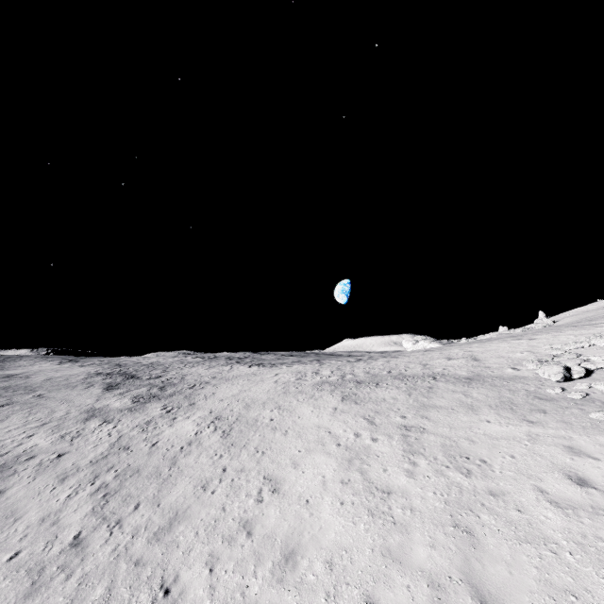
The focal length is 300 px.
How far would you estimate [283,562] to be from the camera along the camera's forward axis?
23.1 feet

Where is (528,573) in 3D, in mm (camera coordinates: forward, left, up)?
(5645, -4225, -5071)

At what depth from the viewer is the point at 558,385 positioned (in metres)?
12.9

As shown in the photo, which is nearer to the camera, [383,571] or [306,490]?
[383,571]

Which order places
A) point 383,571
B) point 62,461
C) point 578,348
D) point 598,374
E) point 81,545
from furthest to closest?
1. point 578,348
2. point 62,461
3. point 598,374
4. point 81,545
5. point 383,571

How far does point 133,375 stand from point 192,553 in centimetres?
3981

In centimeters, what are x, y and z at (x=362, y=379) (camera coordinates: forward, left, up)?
(2206, -445, -569)

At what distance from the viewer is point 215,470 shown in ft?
39.1

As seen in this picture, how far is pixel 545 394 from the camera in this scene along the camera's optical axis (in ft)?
40.9

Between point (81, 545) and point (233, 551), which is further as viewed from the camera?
point (81, 545)

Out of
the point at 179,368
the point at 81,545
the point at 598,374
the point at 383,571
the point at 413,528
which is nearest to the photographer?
the point at 383,571

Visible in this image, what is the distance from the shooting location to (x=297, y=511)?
8.71 meters

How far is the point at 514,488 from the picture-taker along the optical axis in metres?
7.78

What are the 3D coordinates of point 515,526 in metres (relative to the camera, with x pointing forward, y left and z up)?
(6.69, -4.73, -4.96)

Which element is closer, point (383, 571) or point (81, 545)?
point (383, 571)

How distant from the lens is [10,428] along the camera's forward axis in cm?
1997

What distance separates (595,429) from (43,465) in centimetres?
2209

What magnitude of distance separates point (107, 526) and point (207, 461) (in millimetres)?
3959

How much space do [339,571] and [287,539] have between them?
5.59 feet

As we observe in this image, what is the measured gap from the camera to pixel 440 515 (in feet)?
24.5

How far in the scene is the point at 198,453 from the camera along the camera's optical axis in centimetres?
1369

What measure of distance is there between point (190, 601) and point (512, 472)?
8.64 metres

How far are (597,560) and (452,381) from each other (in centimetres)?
1172
